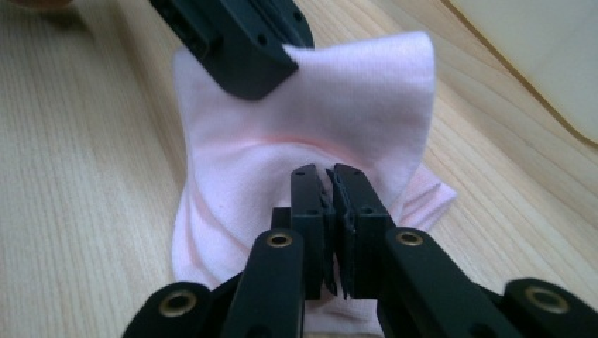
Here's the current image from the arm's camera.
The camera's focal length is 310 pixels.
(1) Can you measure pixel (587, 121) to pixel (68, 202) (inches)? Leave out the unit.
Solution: 8.9
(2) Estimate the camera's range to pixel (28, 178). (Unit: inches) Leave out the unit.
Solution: 4.8
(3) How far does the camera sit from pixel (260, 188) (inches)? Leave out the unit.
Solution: 3.8
